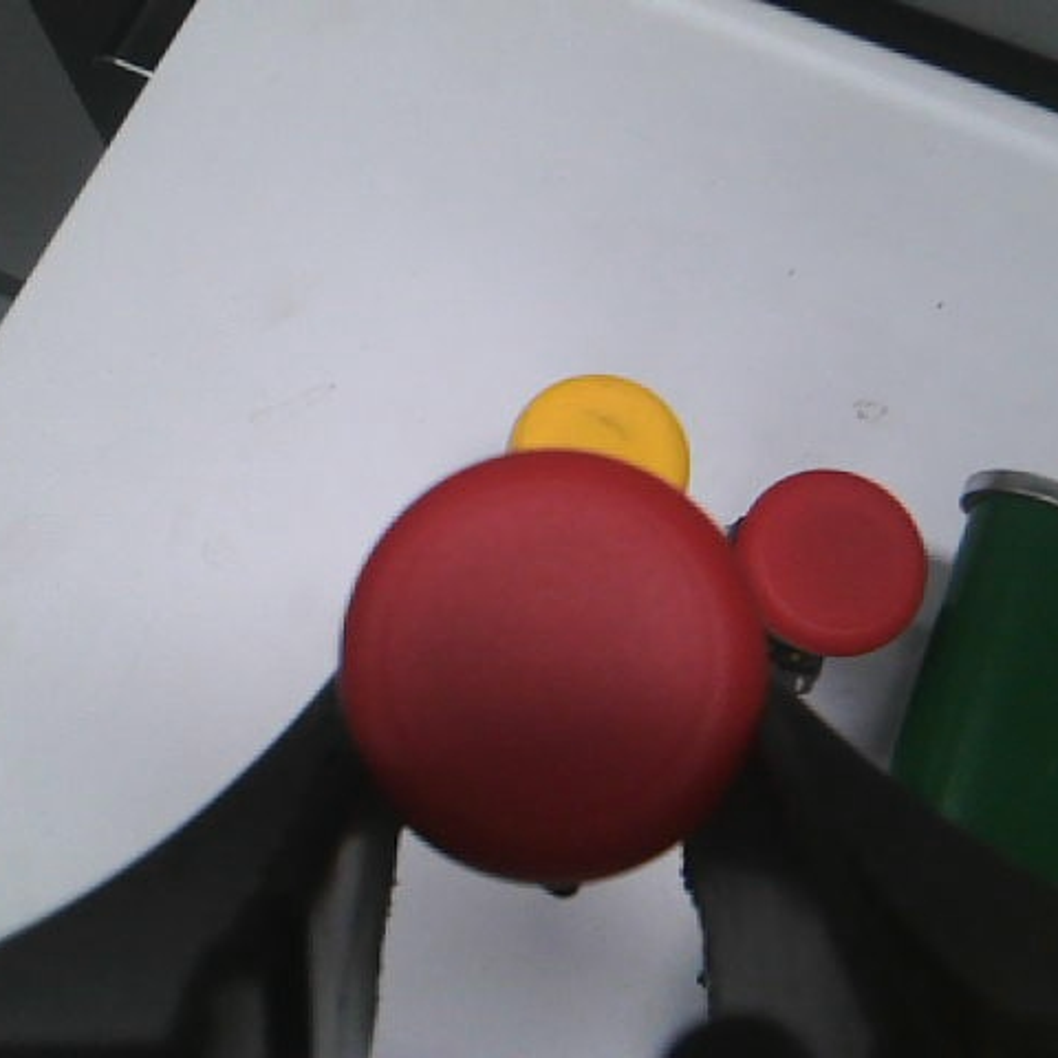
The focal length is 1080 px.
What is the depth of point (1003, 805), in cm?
21.1
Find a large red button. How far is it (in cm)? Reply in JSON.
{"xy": [558, 671], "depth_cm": 9.5}
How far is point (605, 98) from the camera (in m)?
0.335
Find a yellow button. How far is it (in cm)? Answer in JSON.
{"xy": [611, 417], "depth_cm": 22.3}
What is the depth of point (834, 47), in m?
0.345
